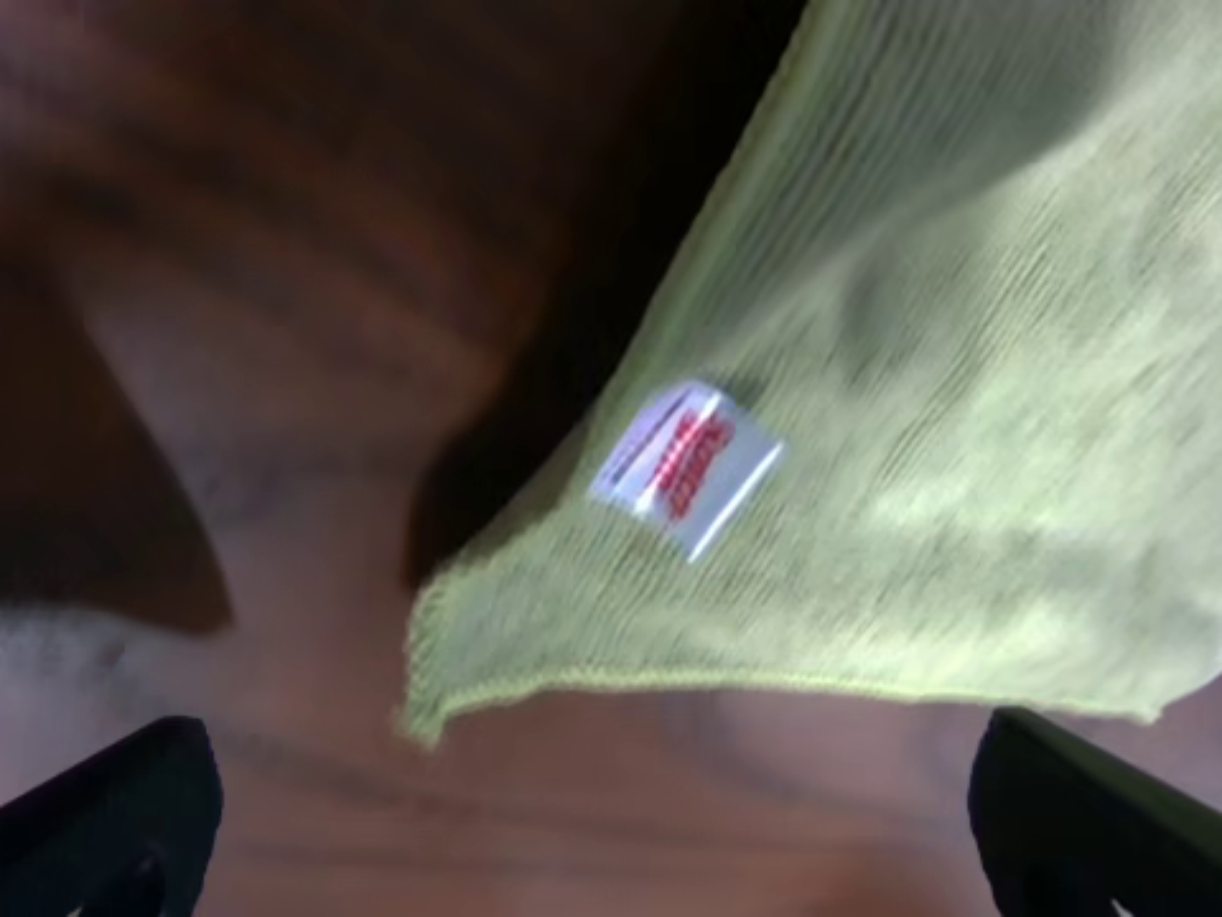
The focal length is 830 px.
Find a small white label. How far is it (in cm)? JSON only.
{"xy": [693, 457], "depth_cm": 11.7}
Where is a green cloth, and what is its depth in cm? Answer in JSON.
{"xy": [1022, 289], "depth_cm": 14.2}
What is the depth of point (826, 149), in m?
0.088
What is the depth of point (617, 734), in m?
0.159
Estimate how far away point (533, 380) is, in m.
0.111
